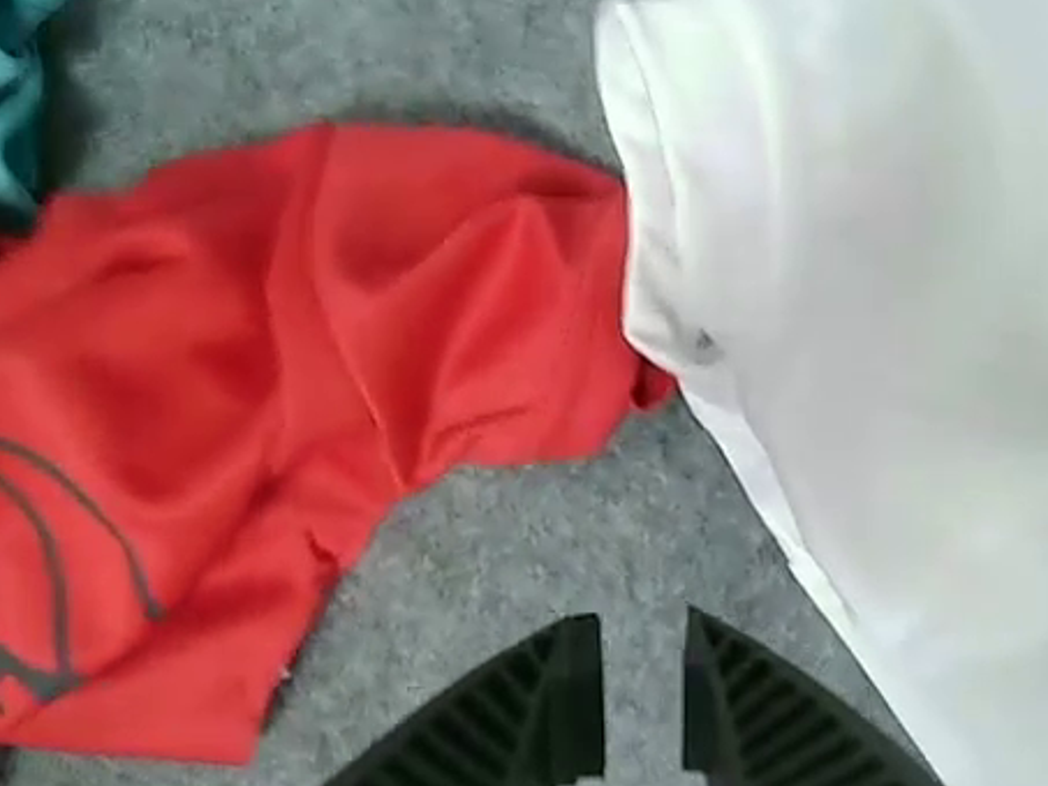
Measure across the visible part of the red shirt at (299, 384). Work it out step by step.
True size ~ 11.1 cm
Edges: (299, 130), (299, 648)
Size in pixels = 648 - 130 = 518 px
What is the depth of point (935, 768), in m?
0.213
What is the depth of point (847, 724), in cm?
10.8
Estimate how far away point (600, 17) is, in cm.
22.9
